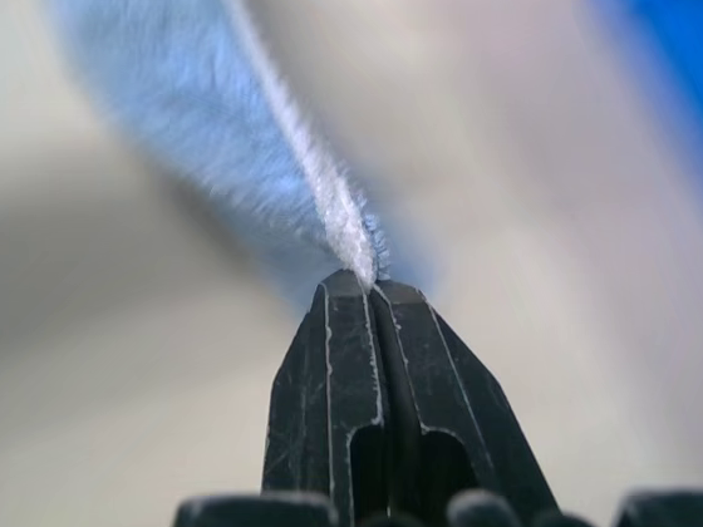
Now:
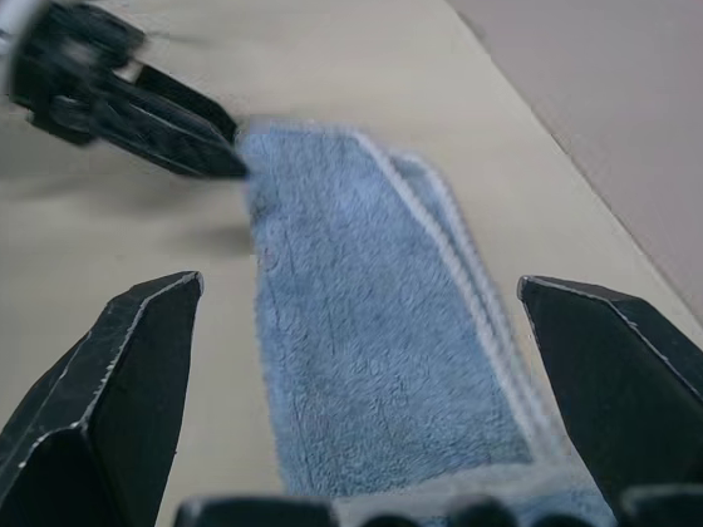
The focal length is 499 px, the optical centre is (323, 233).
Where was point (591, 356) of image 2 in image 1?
on the gripper
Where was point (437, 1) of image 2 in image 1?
out of view
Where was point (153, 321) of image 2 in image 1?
on the gripper
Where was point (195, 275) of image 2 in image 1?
on the gripper
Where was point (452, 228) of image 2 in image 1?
out of view
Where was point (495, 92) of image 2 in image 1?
out of view
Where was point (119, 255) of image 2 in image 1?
out of view
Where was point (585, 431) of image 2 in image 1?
on the gripper
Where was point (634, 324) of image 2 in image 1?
on the gripper
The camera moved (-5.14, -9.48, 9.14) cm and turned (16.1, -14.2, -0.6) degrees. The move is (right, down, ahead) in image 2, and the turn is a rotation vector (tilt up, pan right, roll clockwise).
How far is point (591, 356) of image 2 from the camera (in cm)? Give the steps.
Same point in image 1: it moves with the camera, so can't triangulate
Depth by eye ≈ 7.9 cm
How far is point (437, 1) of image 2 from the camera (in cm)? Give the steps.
Same point in image 1: out of view, so can't triangulate
Depth by eye ≈ 41.4 cm
